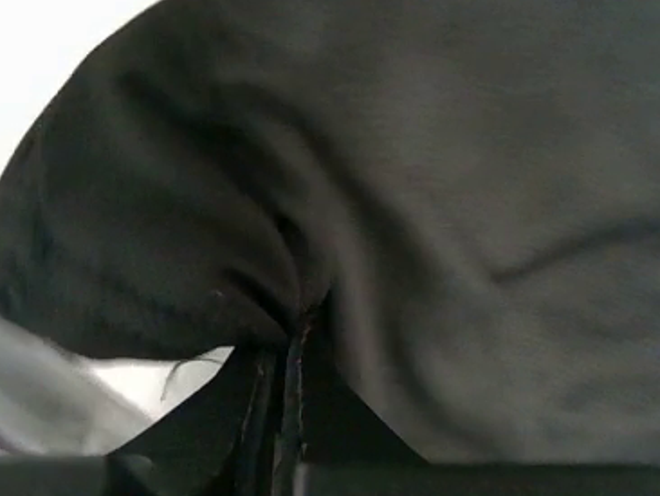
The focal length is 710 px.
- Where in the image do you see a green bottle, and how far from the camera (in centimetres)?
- I'd need a view that shows the green bottle, and this one doesn't.
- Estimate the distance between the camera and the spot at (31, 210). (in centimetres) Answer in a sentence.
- It's about 13.3 centimeters away.
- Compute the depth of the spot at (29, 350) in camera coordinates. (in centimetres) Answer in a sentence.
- I'd say 15.5 centimeters.
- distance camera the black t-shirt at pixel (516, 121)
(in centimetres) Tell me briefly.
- Looks like 14.4 centimeters.
